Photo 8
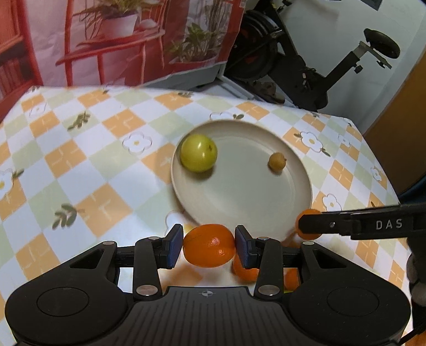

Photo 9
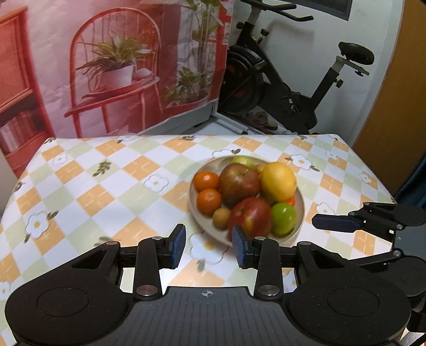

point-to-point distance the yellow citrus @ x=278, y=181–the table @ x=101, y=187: 301 mm.
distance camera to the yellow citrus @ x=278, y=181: 293 mm.
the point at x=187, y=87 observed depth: 1056 mm.
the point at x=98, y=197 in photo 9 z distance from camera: 318 mm.
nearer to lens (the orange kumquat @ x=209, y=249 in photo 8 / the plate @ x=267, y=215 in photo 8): The orange kumquat.
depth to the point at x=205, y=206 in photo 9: 303 mm.
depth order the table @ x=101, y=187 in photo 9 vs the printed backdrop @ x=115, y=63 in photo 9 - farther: The printed backdrop.
